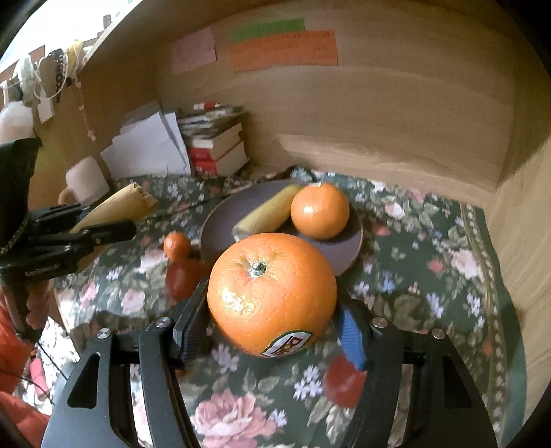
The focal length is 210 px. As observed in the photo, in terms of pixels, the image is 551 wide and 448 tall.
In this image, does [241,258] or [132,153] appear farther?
[132,153]

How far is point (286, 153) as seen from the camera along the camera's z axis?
1.322 ft

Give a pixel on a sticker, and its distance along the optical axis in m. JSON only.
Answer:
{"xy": [287, 344], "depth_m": 0.079}

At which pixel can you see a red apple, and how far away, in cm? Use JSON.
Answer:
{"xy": [181, 275], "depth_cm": 17.9}

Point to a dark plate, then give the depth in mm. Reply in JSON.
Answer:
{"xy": [344, 248], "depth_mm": 221}

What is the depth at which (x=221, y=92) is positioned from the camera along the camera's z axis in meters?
0.37

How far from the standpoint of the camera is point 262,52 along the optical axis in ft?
0.91

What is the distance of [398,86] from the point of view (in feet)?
0.72

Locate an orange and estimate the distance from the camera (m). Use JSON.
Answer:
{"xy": [319, 211], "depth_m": 0.213}

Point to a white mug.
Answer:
(86, 179)

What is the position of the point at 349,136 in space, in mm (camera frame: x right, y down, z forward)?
(136, -157, 321)

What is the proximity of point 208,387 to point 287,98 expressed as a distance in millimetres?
418

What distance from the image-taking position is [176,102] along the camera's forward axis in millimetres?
433

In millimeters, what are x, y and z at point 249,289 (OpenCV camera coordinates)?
(-8, 24, 83)

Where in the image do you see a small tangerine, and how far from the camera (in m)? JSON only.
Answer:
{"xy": [176, 243], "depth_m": 0.236}

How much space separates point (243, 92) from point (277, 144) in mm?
128

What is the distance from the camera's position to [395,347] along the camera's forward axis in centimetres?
5.5

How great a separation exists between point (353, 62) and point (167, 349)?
378 mm

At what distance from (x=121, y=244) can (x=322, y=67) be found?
0.42m

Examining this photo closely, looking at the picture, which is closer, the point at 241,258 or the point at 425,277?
the point at 241,258

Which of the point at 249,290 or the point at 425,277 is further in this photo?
the point at 425,277

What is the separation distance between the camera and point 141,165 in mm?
387

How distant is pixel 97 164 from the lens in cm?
32.4
